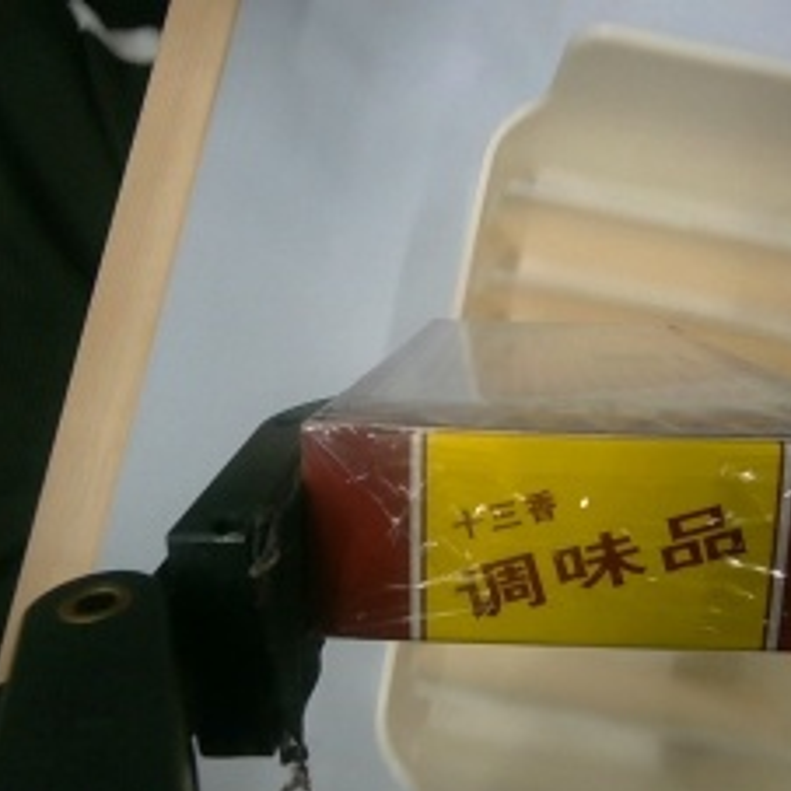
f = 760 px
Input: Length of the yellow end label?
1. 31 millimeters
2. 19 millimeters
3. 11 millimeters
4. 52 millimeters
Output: 1. 31 millimeters
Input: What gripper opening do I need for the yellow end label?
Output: 18 millimeters
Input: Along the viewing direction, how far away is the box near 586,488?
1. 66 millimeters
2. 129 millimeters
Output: 1. 66 millimeters
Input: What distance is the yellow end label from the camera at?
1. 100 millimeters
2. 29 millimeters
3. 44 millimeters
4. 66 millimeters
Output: 4. 66 millimeters
